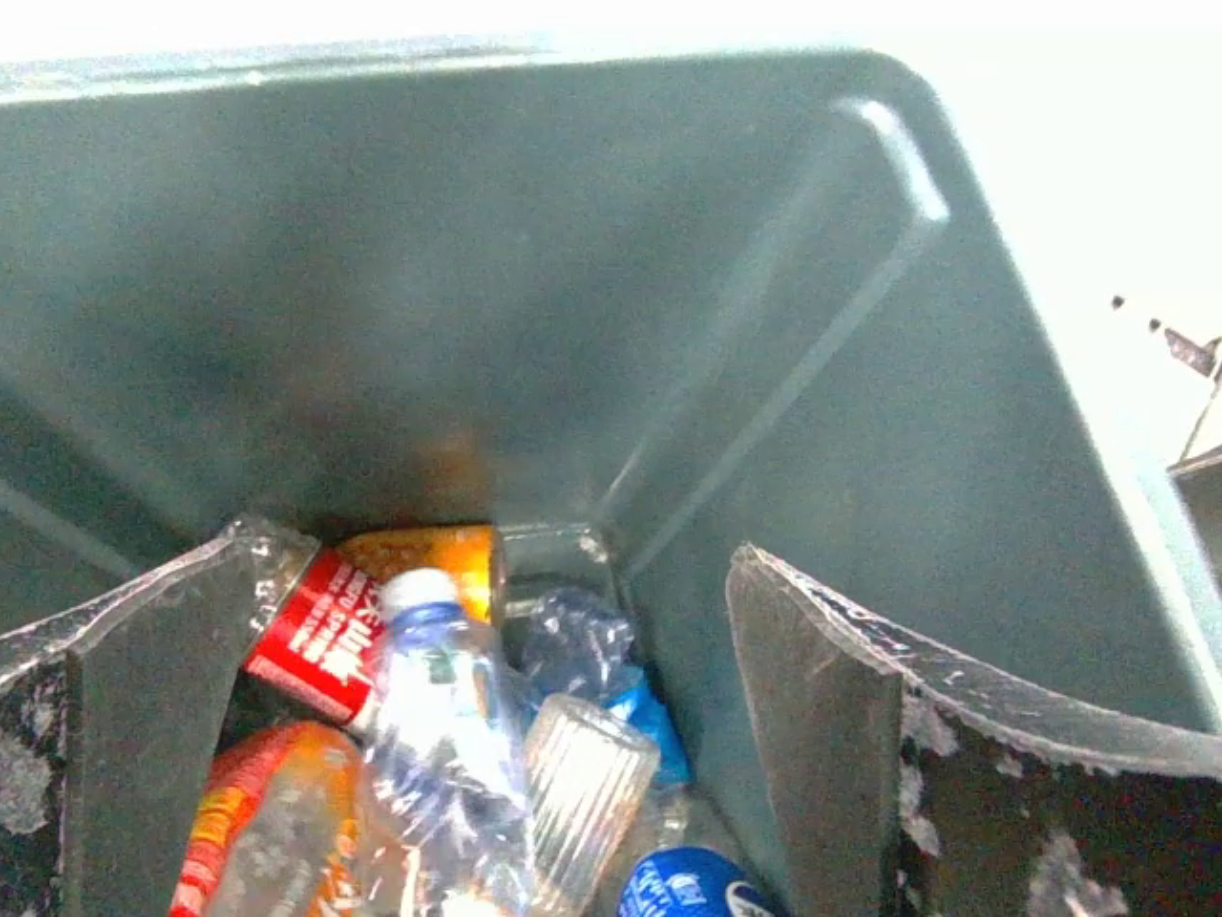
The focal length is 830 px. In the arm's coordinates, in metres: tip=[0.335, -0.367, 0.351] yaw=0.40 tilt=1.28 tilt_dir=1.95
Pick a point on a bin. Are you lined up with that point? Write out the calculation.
Bin: at (587, 297)
Going straight down, the gripper lands at: (467, 696)
Error right in the picture ≈ 0.031 m
Error up in the picture ≈ 0.105 m
Picture right, in the arm's axes = (cos(yaw), sin(yaw)) = (cos(0.40), sin(0.40)) = (0.921, 0.389)
Picture up, in the arm's axes = (-sin(yaw), cos(yaw)) = (-0.389, 0.921)
Move = error right × picture right + error up × picture up = 0.031 × (0.921, 0.389) + 0.105 × (-0.389, 0.921) = (-0.012, 0.109) m
New position = tip + move = (0.335, -0.367) + (-0.012, 0.109) = (0.323, -0.258) m
Length of the move = √((-0.012)² + 0.109²) = 0.110 m
Lined up (within 0.02 m)? 0.110 ≥ 0.02, so no
